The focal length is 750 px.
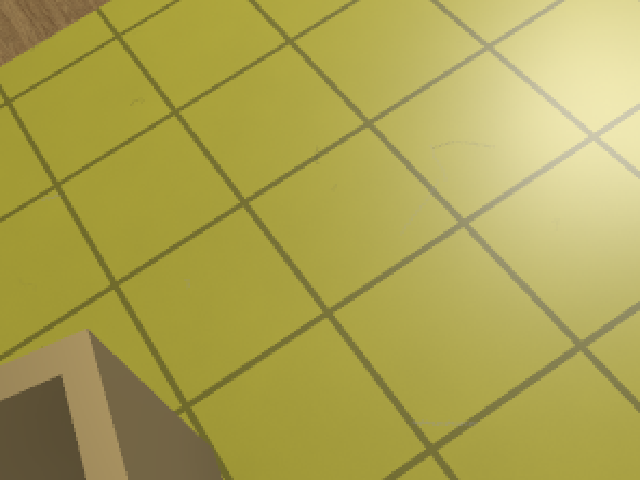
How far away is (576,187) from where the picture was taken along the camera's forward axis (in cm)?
22.6

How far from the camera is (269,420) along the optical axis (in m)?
0.203

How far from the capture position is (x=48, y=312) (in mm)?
230

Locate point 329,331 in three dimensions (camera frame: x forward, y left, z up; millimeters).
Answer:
(214, -2, -27)

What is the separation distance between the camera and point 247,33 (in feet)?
0.913

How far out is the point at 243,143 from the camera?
9.95 inches

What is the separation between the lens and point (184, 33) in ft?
0.929

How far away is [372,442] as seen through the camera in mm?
196

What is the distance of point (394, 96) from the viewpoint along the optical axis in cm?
25.3

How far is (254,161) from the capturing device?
24.8 centimetres
